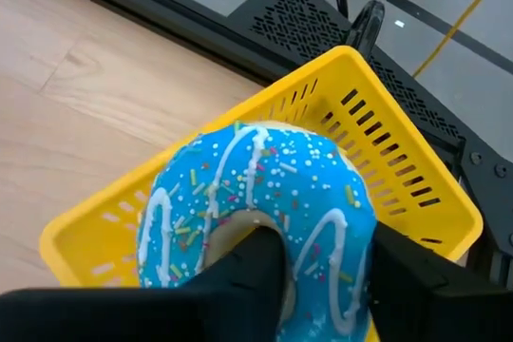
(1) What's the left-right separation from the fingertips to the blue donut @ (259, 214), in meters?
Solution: 0.019m to the left or so.
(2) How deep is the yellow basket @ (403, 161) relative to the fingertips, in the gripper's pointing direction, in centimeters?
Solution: 6.0cm in the pointing direction.
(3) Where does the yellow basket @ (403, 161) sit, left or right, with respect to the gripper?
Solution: For the yellow basket @ (403, 161), it's right.
